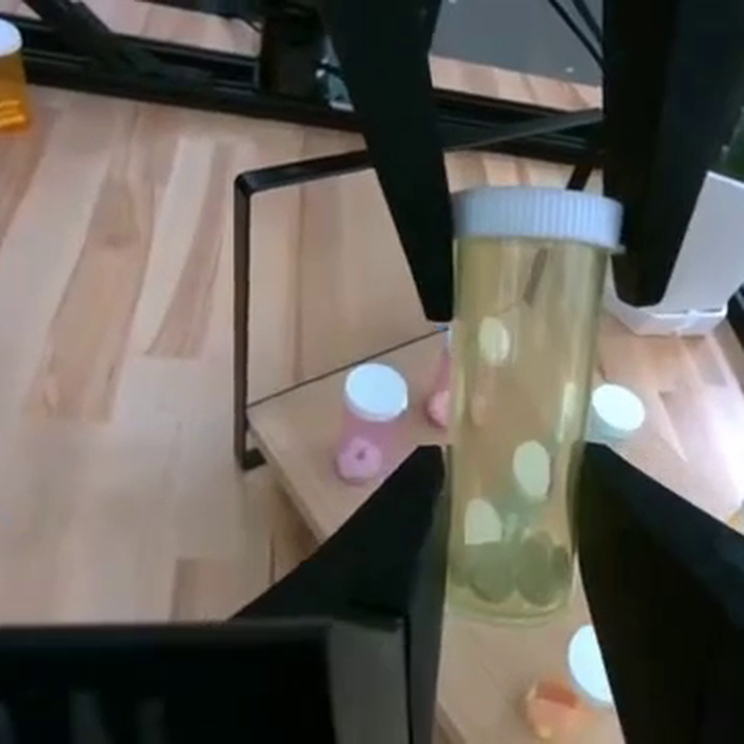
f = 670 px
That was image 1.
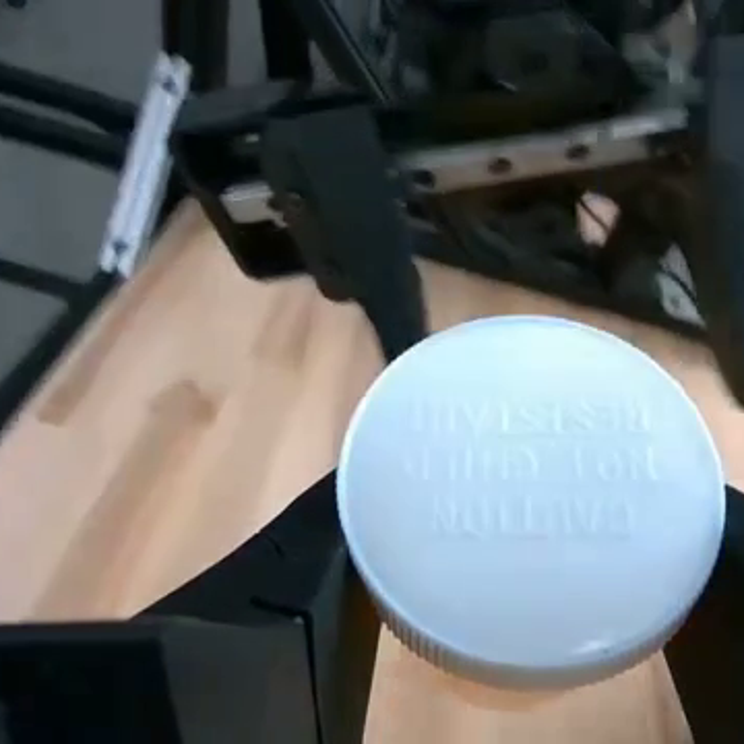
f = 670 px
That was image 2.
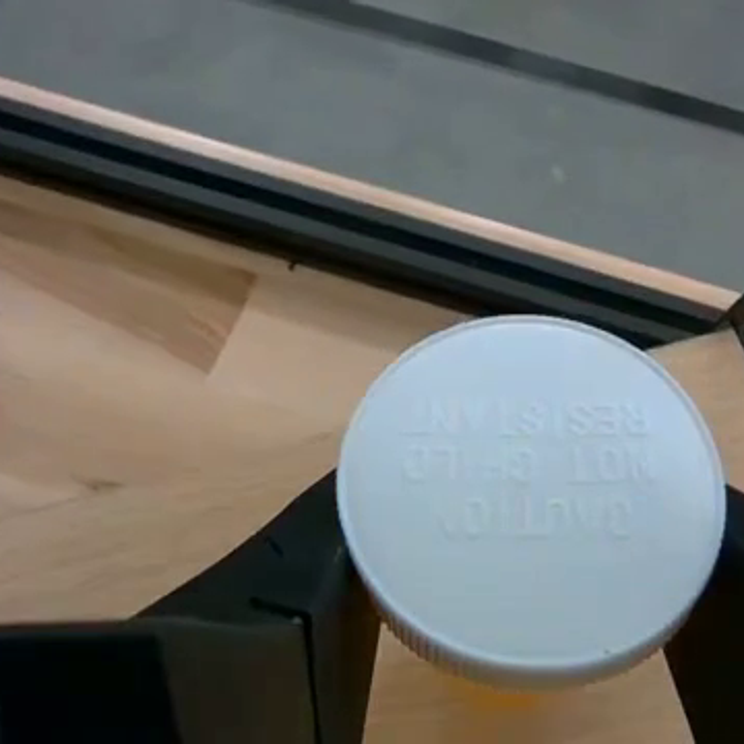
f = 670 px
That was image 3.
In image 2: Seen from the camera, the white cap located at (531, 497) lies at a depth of 7 centimetres.
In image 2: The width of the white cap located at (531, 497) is 4 centimetres.
